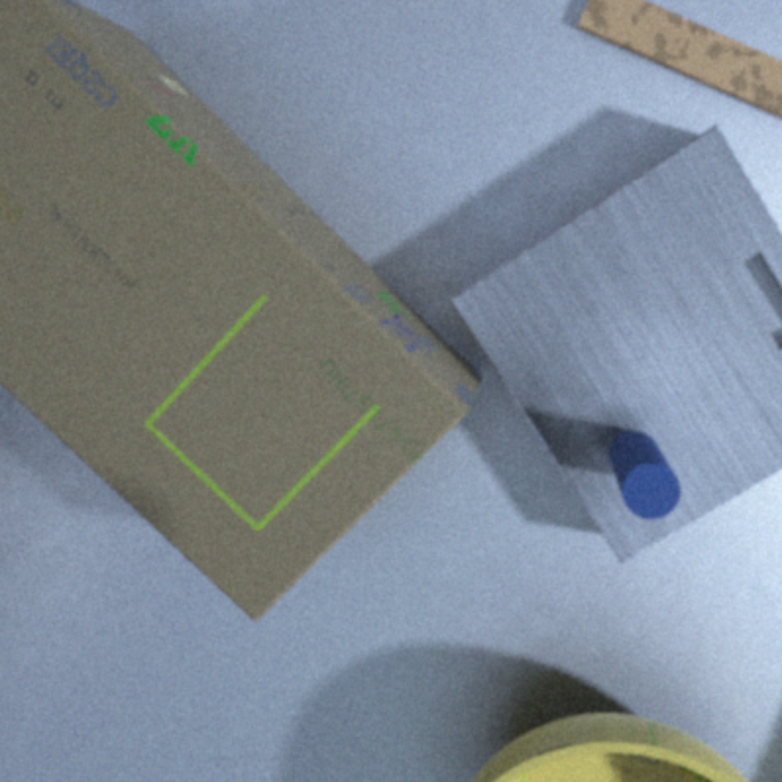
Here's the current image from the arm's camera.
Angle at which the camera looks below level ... 77 deg
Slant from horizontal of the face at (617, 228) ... 0 deg
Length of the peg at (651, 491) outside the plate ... 2.9 centimeters
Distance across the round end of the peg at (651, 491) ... 1.1 centimeters
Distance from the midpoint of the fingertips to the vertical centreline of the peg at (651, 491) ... 4.4 centimeters
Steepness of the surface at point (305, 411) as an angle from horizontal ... 0 deg
